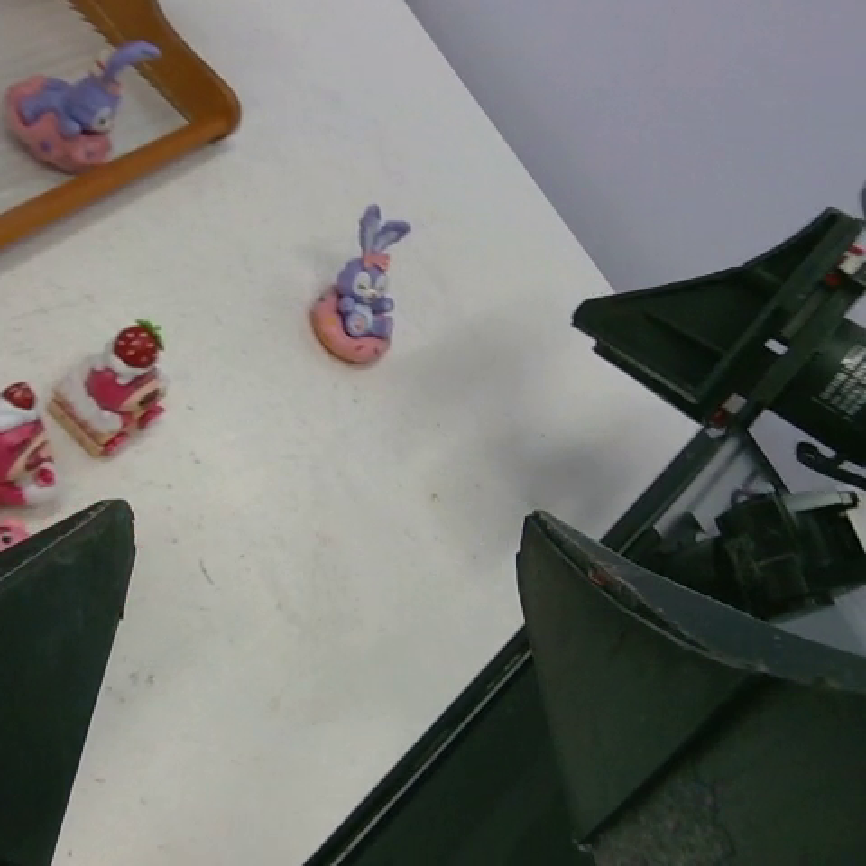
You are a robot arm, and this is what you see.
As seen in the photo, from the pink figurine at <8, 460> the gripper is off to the right.
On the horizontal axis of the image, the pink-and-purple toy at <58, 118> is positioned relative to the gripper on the left.
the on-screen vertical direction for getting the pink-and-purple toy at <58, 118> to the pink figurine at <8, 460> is down
